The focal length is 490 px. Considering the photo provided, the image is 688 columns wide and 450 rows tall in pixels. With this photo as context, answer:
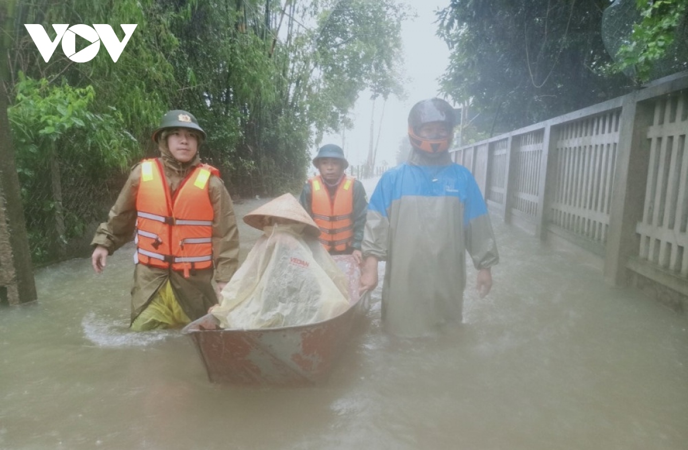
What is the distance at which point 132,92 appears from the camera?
21.1 feet

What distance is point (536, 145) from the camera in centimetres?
854

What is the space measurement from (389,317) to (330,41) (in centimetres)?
2244

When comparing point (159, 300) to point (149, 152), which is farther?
point (149, 152)

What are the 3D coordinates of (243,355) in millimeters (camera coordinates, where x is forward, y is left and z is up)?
(2725, 559, -730)

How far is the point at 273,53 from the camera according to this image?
13.8 m

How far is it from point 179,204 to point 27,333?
6.11 ft

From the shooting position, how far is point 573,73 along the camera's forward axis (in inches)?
428

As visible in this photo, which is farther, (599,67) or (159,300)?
(599,67)

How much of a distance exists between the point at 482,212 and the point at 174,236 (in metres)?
2.34

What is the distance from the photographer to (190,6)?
841cm

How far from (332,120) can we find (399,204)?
2186cm

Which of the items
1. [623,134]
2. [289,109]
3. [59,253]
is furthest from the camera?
[289,109]

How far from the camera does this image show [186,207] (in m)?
3.61

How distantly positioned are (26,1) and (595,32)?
380 inches

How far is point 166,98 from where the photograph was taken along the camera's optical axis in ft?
25.2

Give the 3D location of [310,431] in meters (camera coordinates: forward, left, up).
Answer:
(2.65, 0.18, -1.12)

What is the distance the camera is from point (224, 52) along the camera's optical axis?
985cm

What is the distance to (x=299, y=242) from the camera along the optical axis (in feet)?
10.6

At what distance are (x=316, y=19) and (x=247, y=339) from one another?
2118cm

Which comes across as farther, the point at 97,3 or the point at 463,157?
the point at 463,157

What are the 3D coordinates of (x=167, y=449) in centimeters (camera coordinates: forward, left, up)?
(245, 88, -113)

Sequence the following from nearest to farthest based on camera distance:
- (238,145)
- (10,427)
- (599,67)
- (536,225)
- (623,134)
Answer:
1. (10,427)
2. (623,134)
3. (536,225)
4. (599,67)
5. (238,145)
